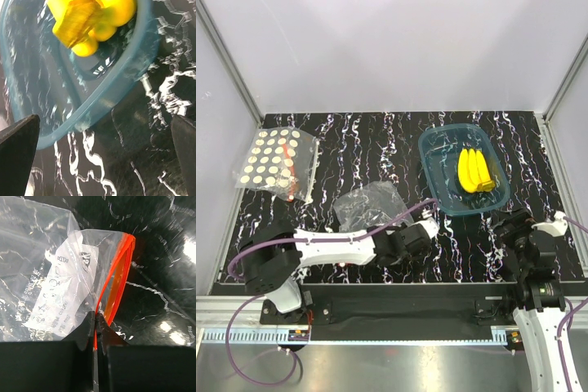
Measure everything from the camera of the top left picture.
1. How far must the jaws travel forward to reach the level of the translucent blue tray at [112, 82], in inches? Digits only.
2.5
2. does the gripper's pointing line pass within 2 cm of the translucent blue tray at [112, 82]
No.
